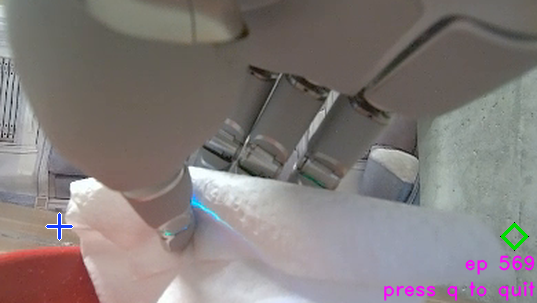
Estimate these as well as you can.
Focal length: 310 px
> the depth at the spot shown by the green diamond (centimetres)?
61.4
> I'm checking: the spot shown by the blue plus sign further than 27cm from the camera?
Yes.
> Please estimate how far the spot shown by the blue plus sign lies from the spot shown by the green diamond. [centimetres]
78.7
